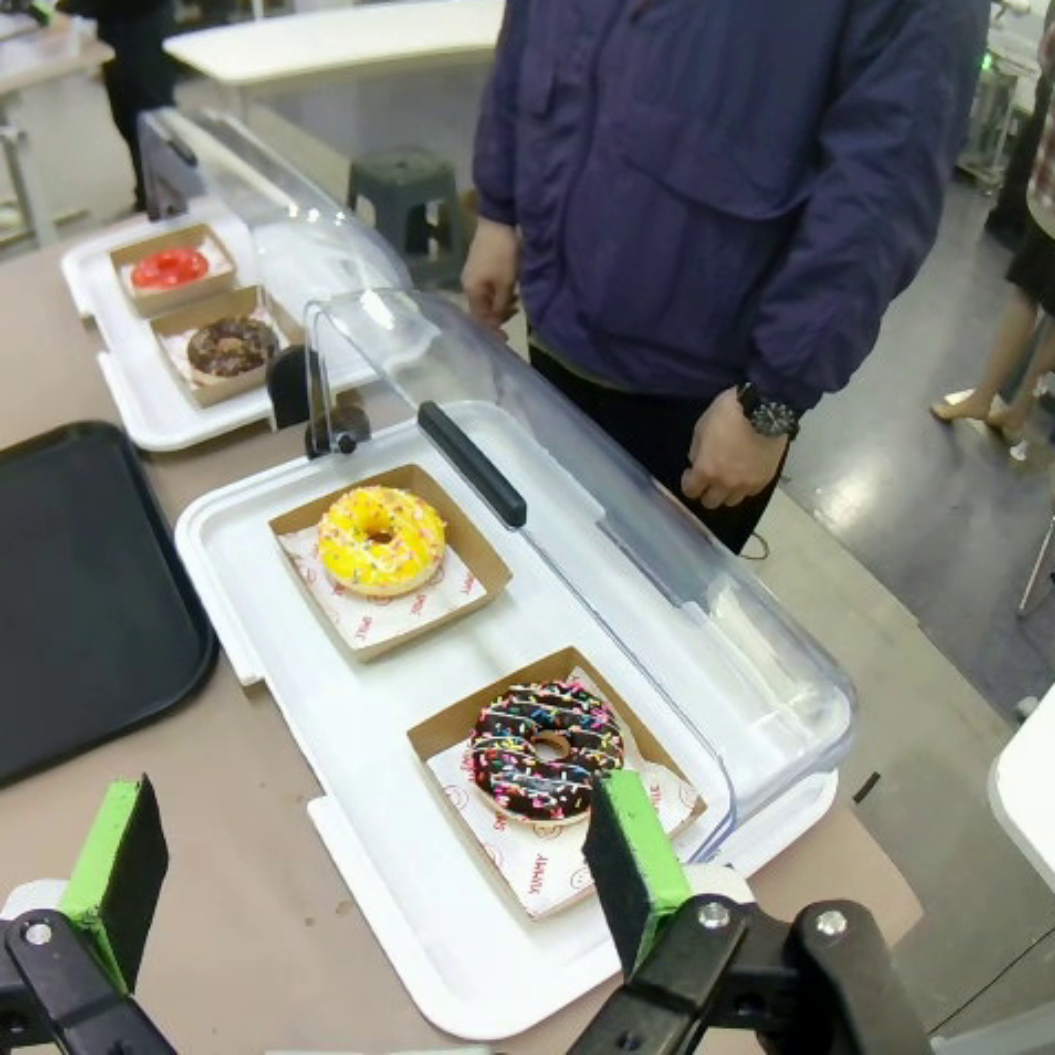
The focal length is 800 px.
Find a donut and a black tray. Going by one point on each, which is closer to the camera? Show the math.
Donut: at (529, 788), depth ≈ 45.3 cm
Black tray: at (43, 624), depth ≈ 57.2 cm
Depths: 45.3 < 57.2
Answer: donut
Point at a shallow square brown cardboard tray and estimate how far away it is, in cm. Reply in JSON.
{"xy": [465, 540], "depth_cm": 59.5}
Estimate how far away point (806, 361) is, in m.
0.547
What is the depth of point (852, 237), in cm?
49.6
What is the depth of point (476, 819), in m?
0.458
